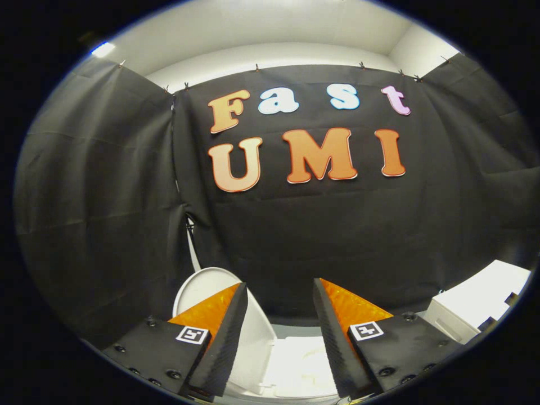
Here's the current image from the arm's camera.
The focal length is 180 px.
Measured from the camera, the farther of the spot at pixel (210, 92) and the spot at pixel (370, 159) is the spot at pixel (210, 92).
The range from the camera to the spot at pixel (258, 223) is 1031 millimetres.
The camera is separated from the spot at pixel (307, 283) by 1009 millimetres.
The distance between the lens and the spot at pixel (178, 273) is 993 millimetres.
The z-distance from the camera to the spot at pixel (368, 230) is 908 millimetres.
The spot at pixel (432, 155) appears at a camera distance of 806 millimetres.
